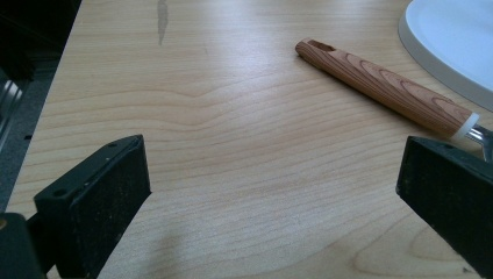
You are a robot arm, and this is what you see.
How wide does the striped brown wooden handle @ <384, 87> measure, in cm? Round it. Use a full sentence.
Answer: For the striped brown wooden handle @ <384, 87>, the width is 2 cm.
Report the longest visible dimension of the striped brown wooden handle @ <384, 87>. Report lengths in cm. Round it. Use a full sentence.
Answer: The span of the striped brown wooden handle @ <384, 87> along its longest direction is 12 cm.
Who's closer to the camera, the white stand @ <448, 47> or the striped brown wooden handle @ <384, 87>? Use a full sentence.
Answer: Comparing the white stand @ <448, 47> with the striped brown wooden handle @ <384, 87>, the nearer to the camera is the striped brown wooden handle.
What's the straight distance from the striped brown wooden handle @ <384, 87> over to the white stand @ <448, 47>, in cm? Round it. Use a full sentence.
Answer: The striped brown wooden handle @ <384, 87> and the white stand @ <448, 47> are 10 cm apart.
